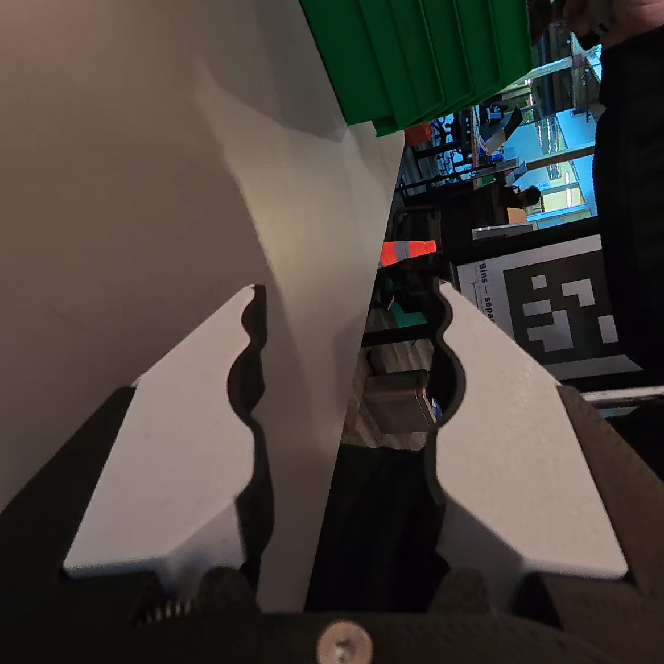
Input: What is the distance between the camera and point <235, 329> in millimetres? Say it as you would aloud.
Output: One hundred nine millimetres
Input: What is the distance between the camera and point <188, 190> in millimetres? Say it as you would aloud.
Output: Two hundred thirty-eight millimetres
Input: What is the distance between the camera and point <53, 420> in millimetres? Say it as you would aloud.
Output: One hundred fifty-eight millimetres
